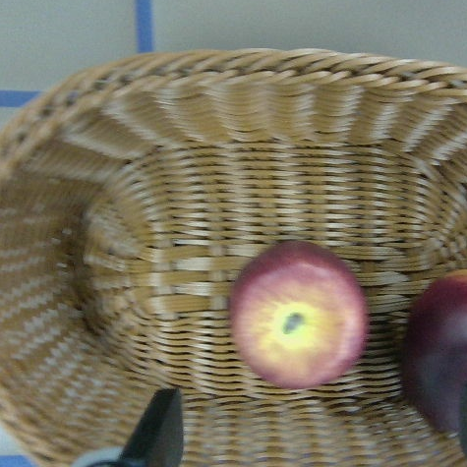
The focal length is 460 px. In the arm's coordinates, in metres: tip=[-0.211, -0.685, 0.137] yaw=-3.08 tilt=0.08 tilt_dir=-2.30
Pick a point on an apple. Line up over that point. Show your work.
Apple: pixel (298, 309)
Where the gripper would land: (301, 340)
Error right in the picture ~ -0.001 m
Error up in the picture ~ 0.015 m
Picture right, in the arm's axes = (cos(yaw), sin(yaw)) = (cos(-3.08), sin(-3.08)) = (-0.998, -0.062)
Picture up, in the arm's axes = (-sin(yaw), cos(yaw)) = (0.062, -0.998)
Move = error right * picture right + error up * picture up = -0.001 * (-0.998, -0.062) + 0.015 * (0.062, -0.998) = (0.002, -0.015) m
New position = tip + move = (-0.211, -0.685) + (0.002, -0.015) = (-0.209, -0.700) m
Distance to move = sqrt(0.002**2 + (-0.015)**2) = 0.015 m
Lined up already (within 0.02 m)? 0.015 < 0.02, so yes
